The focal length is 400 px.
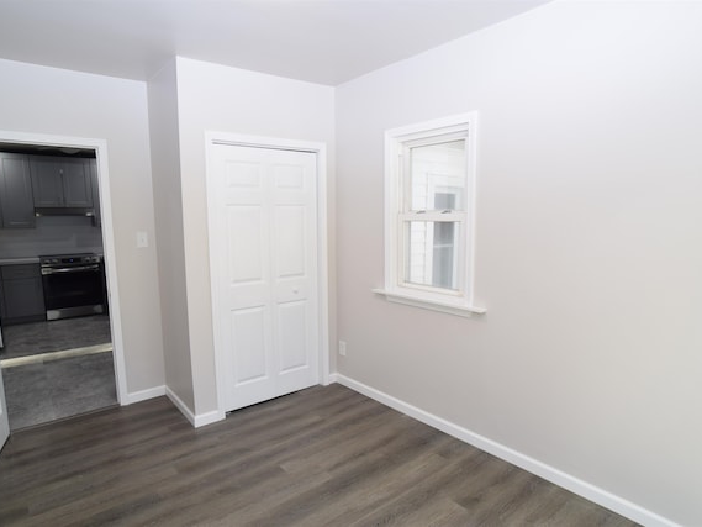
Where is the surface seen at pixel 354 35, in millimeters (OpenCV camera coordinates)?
(22, -1363, 2395)

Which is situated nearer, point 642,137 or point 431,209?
point 642,137

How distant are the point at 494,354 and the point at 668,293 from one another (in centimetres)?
96

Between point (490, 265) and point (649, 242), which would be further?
point (490, 265)

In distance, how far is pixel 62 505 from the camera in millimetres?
2120

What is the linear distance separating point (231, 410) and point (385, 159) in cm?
227

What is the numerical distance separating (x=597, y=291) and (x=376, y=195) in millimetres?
1665

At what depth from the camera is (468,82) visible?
8.09 ft

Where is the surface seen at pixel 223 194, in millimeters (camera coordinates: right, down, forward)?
(-933, -507, 2939)

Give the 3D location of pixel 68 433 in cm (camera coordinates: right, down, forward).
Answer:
(-200, 120, 282)

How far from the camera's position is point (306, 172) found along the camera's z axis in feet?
11.0

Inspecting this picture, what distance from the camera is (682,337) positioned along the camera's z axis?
5.88ft

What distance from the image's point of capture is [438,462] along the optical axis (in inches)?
97.6

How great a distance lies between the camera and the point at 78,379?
3748 mm

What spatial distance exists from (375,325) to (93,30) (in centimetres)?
266

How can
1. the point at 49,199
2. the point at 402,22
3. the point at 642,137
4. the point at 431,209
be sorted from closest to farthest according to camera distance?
the point at 642,137 → the point at 402,22 → the point at 431,209 → the point at 49,199

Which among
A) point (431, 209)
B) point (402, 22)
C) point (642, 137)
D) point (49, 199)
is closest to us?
point (642, 137)

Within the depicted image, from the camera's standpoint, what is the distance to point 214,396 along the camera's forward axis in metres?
2.99

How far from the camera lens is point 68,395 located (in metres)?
3.41

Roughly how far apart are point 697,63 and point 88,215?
720 cm

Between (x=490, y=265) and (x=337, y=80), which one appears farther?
(x=337, y=80)

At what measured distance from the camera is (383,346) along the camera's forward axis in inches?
128

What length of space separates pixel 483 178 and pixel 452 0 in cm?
95
